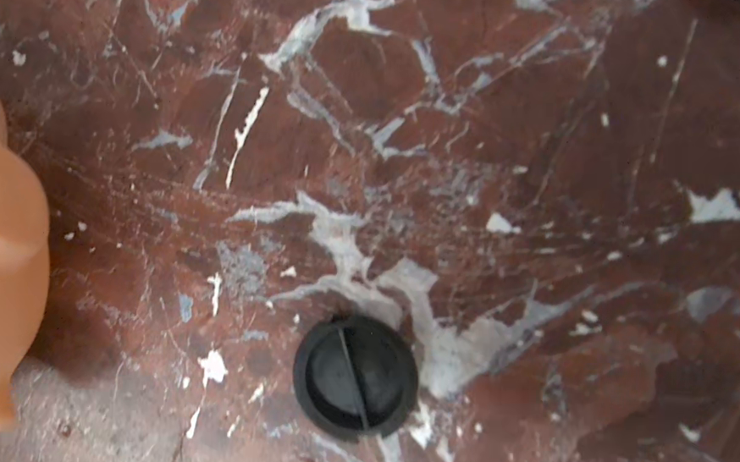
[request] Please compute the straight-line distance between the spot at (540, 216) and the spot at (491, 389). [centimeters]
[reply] Straight line: 4.8 cm.
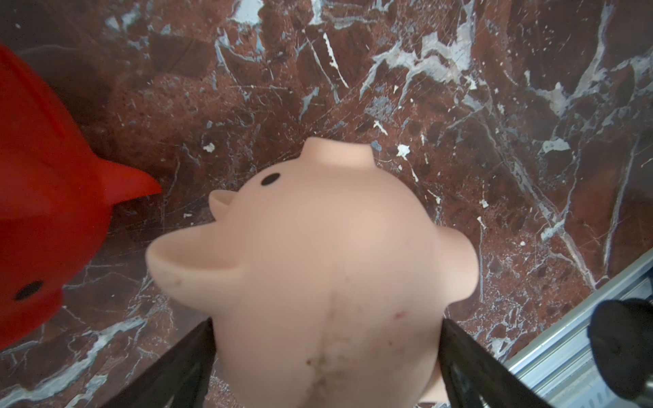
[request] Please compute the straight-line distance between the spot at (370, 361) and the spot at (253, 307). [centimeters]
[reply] Straight line: 3.8 cm.
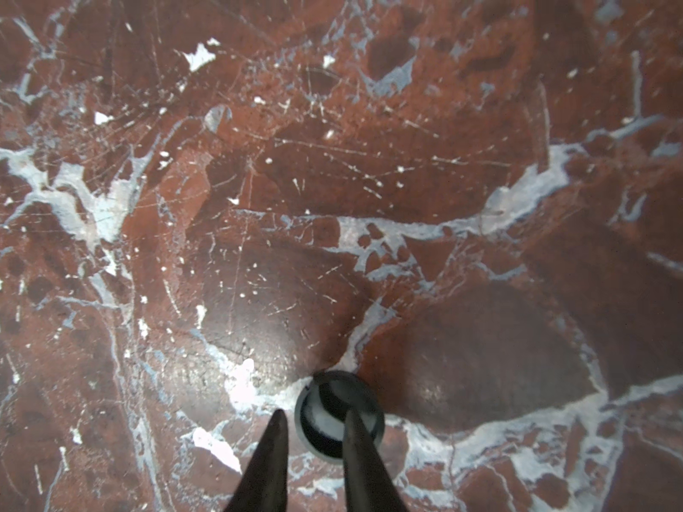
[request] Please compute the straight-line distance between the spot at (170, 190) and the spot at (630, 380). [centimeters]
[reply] Straight line: 19.3 cm.
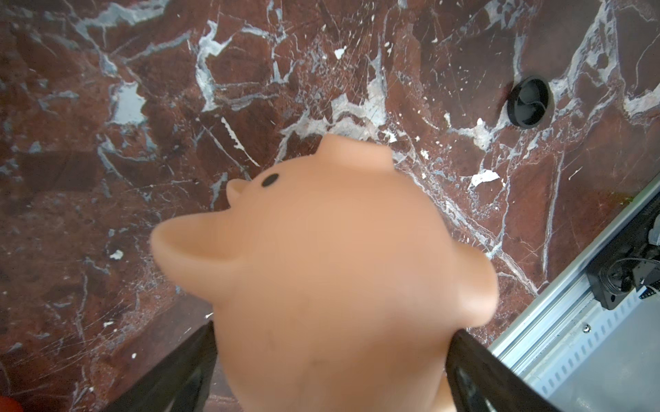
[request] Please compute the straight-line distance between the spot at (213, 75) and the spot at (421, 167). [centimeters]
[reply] Straight line: 14.6 cm.
